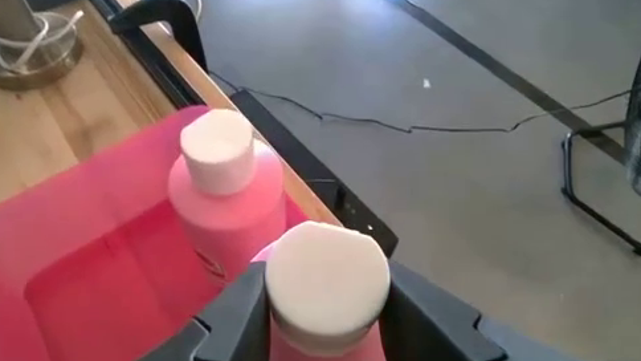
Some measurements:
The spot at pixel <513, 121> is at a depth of 1.59 m.
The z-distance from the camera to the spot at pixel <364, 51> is 1.77 m.
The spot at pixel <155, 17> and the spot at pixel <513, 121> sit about 1.44 m from each other.
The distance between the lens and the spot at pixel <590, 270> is 1.27 m.
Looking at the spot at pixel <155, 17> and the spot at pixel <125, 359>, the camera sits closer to the spot at pixel <125, 359>.
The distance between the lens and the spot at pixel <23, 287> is 0.28 m.
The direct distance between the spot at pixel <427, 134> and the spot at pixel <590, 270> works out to 0.64 m.
